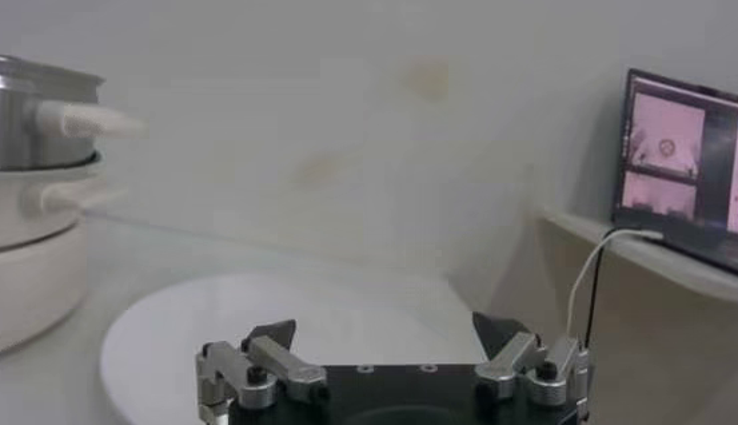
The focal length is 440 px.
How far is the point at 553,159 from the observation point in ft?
2.513

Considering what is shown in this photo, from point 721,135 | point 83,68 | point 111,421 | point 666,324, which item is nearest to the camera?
point 111,421

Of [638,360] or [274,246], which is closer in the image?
[274,246]

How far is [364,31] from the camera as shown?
2.269ft

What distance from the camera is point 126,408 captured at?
27.4 cm

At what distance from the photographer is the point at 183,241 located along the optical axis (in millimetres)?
667

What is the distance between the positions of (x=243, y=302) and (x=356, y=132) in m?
0.347

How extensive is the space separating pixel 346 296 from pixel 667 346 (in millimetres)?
660

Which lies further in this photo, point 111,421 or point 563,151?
point 563,151

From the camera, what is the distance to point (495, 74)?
28.61 inches

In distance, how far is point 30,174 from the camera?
0.308 m

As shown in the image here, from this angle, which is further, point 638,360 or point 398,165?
point 638,360

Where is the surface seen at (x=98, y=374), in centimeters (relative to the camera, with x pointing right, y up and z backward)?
(-21.2, -12.7, -33.6)

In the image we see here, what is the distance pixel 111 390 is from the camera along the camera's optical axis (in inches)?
11.16

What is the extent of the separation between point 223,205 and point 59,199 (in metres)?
0.387

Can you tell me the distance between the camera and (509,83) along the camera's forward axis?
0.732m

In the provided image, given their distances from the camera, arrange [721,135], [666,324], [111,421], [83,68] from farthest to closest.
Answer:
[666,324] → [721,135] → [83,68] → [111,421]

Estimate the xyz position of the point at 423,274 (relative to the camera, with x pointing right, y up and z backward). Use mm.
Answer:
(95, -108, -766)

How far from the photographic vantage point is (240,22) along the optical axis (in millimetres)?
672

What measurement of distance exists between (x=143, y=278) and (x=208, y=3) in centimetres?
41.9

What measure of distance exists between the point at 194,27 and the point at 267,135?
0.191 metres

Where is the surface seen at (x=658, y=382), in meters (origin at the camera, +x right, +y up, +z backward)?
(0.552, -0.324, -0.825)

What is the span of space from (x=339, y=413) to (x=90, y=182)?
0.322 meters
